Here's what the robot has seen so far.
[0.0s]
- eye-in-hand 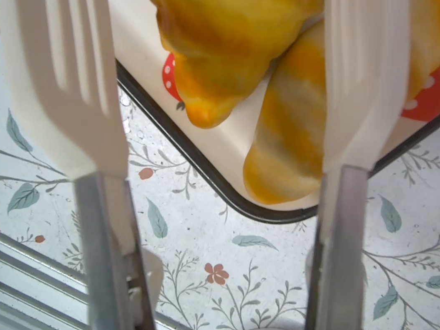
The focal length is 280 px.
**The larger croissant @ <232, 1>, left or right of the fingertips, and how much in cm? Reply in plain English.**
That's 0.2 centimetres to the right.

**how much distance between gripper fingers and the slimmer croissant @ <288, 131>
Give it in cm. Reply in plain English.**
Roughly 7.3 centimetres.

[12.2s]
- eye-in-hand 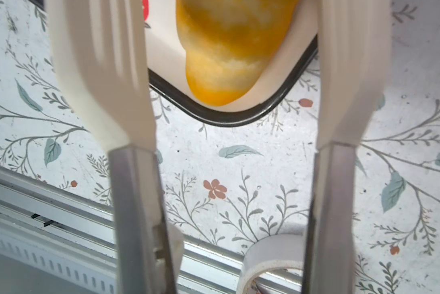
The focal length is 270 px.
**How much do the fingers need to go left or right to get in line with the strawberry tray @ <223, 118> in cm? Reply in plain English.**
For the strawberry tray @ <223, 118>: 0.8 centimetres to the left.

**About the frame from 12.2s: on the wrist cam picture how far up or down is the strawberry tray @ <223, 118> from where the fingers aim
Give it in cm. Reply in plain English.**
2.0 centimetres up in the tool frame.

